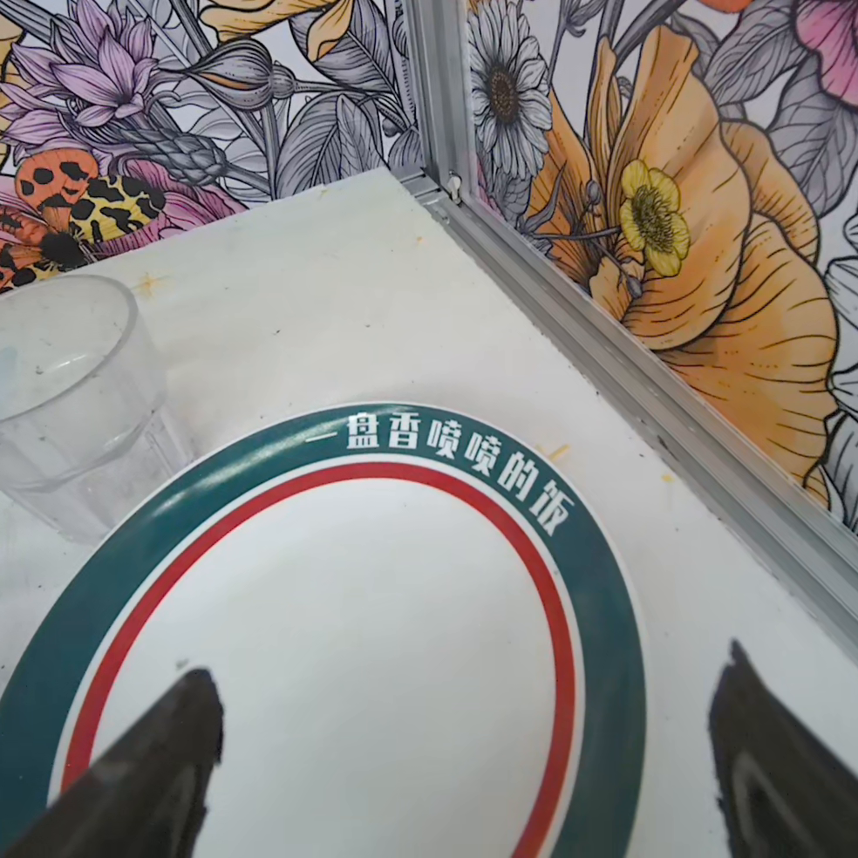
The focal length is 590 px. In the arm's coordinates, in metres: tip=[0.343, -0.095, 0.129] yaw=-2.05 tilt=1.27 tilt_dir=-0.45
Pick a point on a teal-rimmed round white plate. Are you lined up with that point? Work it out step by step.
Teal-rimmed round white plate: pixel (377, 565)
Going straight down, the gripper lands at: (488, 827)
Offset right in the picture ≈ -0.039 m
Offset up in the picture ≈ 0.078 m
Picture right, in the arm's axes = (cos(yaw), sin(yaw)) = (cos(-2.05), sin(-2.05)) = (-0.461, -0.887)
Picture up, in the arm's axes = (-sin(yaw), cos(yaw)) = (0.887, -0.461)
Move = offset right × picture right + offset up × picture up = -0.039 × (-0.461, -0.887) + 0.078 × (0.887, -0.461) = (0.087, -0.001) m
Target = tip + move = (0.343, -0.095) + (0.087, -0.001) = (0.430, -0.096) m
Length of the move = √(0.087² + (-0.001)²) = 0.087 m
Lined up (within 0.02 m)? 0.087 ≥ 0.02, so no
